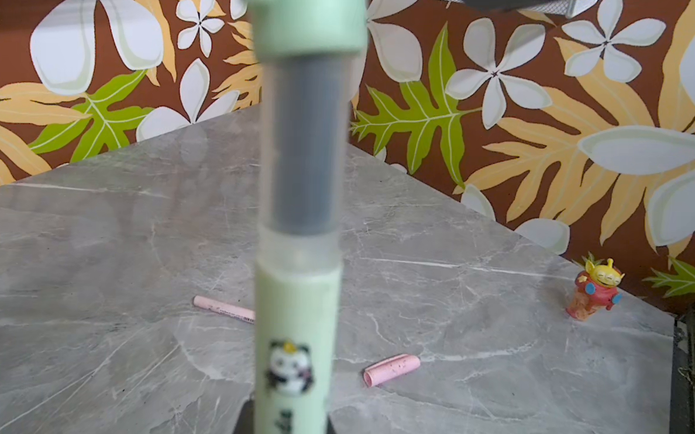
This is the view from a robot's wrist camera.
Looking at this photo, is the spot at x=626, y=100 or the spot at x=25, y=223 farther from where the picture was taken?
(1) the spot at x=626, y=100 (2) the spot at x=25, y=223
1
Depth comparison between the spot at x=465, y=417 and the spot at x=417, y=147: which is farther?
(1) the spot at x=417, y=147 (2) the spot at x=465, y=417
1
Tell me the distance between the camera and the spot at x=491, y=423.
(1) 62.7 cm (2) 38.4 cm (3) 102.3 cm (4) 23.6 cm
2
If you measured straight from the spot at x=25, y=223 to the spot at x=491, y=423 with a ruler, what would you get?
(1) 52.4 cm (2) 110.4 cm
1
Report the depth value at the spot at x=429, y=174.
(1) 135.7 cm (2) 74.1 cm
2
